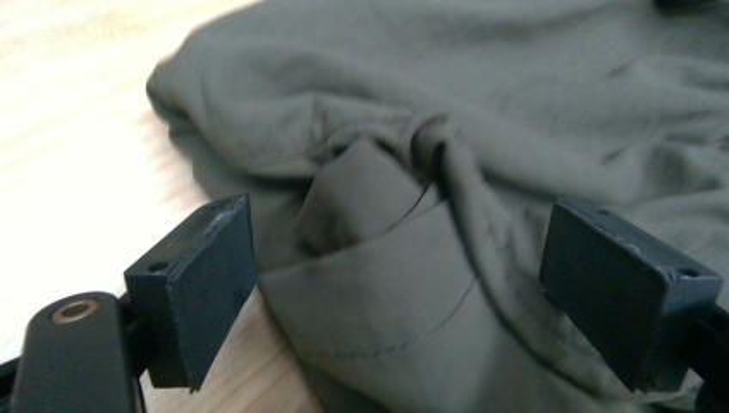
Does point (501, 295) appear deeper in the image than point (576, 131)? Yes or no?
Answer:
no
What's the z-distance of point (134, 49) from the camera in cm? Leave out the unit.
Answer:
14.5
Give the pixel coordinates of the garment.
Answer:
(379, 214)
